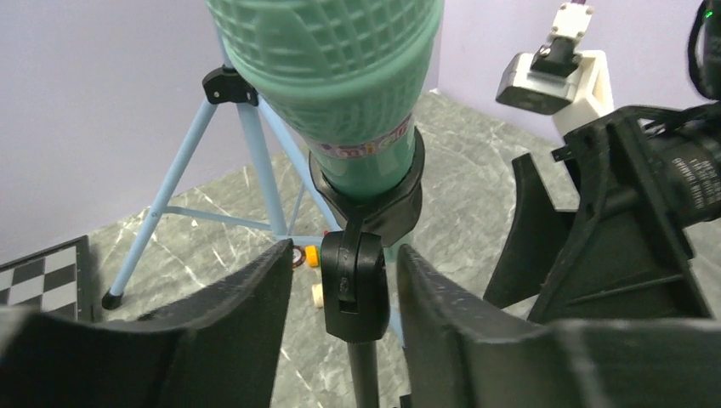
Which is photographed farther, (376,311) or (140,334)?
(376,311)

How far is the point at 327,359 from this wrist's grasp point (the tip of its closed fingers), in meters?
0.281

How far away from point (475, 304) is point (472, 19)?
0.804 meters

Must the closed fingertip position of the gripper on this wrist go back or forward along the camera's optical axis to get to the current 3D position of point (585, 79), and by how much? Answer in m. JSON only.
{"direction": "forward", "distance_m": 0.065}

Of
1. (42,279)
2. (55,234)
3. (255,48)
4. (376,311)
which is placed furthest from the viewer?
(55,234)

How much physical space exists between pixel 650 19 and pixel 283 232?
1.983 ft

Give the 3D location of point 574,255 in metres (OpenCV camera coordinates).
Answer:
(0.103, 0.023, 0.174)

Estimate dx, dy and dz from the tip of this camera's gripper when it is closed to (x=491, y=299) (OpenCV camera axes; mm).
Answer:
(105, 52, 125)

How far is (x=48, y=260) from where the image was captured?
48.6 cm

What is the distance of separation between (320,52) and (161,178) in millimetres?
584

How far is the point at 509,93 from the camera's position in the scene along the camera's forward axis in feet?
0.784

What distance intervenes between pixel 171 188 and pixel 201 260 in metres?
0.160

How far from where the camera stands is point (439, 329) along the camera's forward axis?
0.229 ft

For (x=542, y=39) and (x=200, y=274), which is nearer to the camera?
(x=200, y=274)

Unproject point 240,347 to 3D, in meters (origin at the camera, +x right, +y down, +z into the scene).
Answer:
(-0.027, 0.032, 0.084)

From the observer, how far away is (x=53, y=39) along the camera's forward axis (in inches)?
16.77

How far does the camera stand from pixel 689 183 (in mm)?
192

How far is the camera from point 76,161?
1.650ft

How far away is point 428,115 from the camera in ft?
2.571

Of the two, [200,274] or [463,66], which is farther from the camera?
[463,66]

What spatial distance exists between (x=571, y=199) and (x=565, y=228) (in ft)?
1.133

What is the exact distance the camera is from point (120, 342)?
0.142 ft

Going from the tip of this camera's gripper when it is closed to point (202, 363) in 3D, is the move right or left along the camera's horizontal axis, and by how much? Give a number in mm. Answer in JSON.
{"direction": "left", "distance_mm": 21}

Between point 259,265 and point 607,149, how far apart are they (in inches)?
6.19

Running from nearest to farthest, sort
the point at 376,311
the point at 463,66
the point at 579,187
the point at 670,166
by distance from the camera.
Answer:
the point at 376,311 < the point at 670,166 < the point at 579,187 < the point at 463,66

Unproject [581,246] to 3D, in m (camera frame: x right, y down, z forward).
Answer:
(0.105, 0.019, 0.173)

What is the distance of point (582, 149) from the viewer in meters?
0.180
